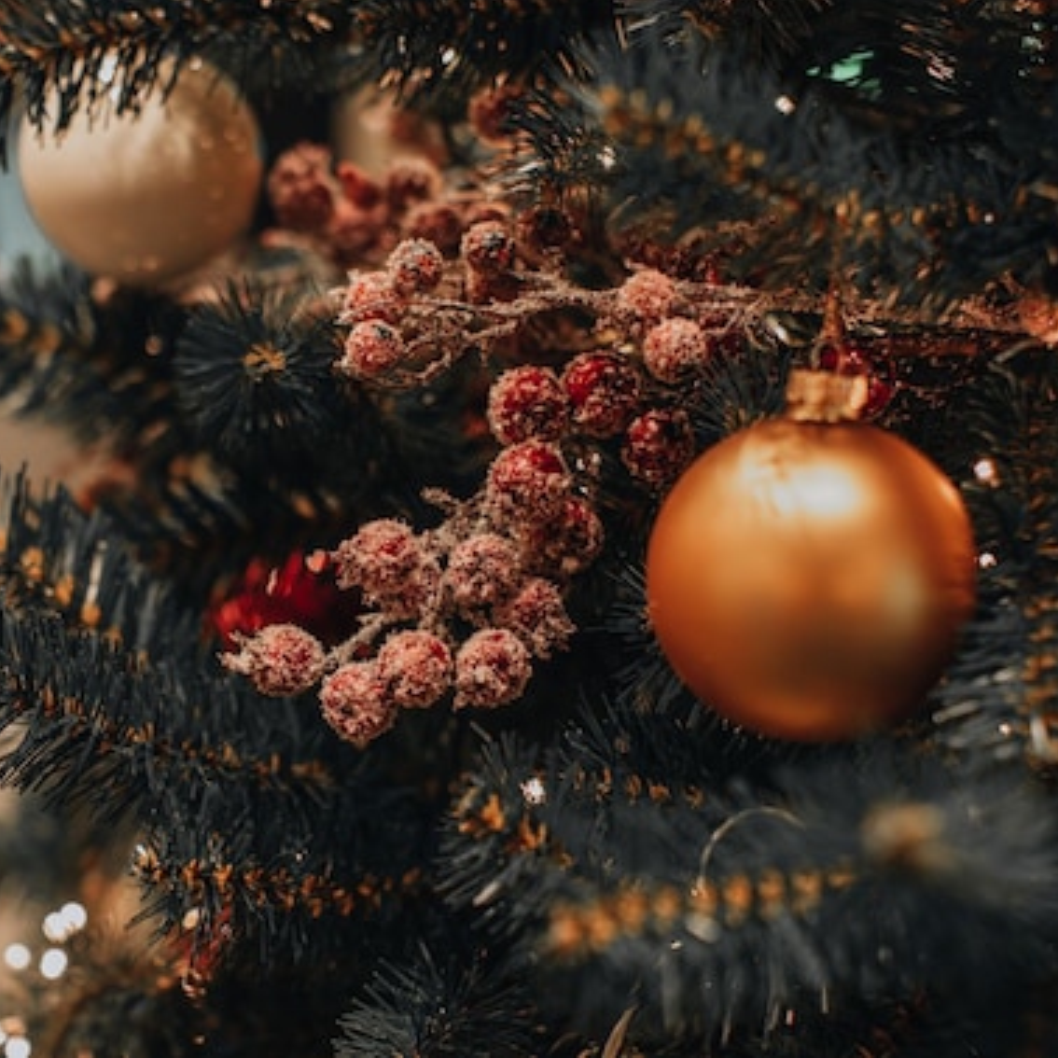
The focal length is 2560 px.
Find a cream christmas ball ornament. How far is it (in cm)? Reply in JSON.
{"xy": [149, 180], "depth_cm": 62.9}
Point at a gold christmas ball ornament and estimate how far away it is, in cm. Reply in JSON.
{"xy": [810, 572], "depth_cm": 46.7}
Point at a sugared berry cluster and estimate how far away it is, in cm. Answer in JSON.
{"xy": [533, 415], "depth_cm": 53.3}
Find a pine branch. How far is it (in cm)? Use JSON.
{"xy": [804, 899], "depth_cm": 44.6}
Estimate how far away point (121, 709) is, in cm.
54.1
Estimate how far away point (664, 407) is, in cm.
54.6
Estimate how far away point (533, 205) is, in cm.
55.6
